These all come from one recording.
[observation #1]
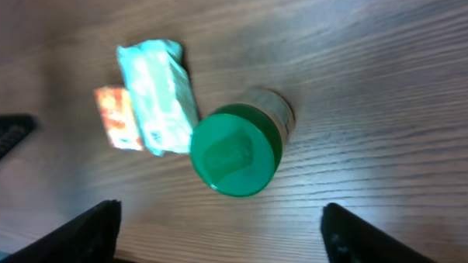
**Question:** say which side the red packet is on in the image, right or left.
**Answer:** left

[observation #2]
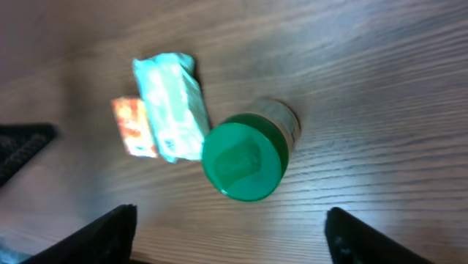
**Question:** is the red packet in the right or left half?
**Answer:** left

